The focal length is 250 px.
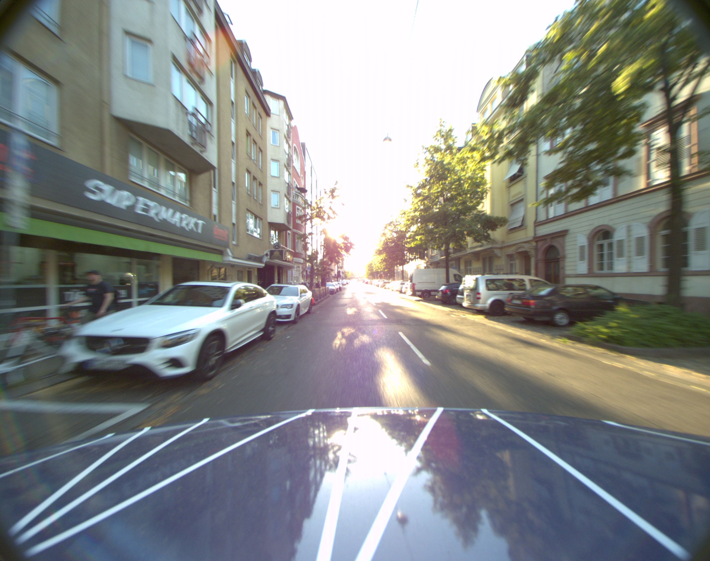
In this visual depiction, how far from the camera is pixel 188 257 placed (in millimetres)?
9646

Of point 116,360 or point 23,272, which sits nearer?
point 116,360

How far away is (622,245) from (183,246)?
62.2 feet

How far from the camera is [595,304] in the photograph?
815 cm

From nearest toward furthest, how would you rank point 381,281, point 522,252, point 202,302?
point 202,302 < point 522,252 < point 381,281

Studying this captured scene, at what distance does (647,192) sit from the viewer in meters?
10.4

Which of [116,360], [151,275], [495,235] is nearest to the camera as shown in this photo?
[116,360]

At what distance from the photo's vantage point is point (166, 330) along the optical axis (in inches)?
151

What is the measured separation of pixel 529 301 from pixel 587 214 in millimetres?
9012

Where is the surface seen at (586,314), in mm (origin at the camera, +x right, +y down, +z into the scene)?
(7481, 1017, 8099)

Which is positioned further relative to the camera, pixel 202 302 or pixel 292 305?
pixel 292 305

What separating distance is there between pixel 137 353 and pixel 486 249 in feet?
77.8

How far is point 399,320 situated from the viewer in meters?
10.5

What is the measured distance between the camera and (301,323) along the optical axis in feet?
34.1

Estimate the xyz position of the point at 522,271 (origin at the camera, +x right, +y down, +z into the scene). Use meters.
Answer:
(12.29, -0.90, 18.49)

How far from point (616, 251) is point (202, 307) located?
16886mm

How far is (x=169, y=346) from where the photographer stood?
358cm

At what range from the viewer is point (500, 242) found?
2074cm

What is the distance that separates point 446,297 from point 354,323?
827cm

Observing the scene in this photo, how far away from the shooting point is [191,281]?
12065 millimetres

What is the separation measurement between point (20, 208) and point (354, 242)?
2317 cm

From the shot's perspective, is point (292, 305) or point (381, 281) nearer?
point (292, 305)

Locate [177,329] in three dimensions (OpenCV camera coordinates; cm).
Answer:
(-283, 72, 393)
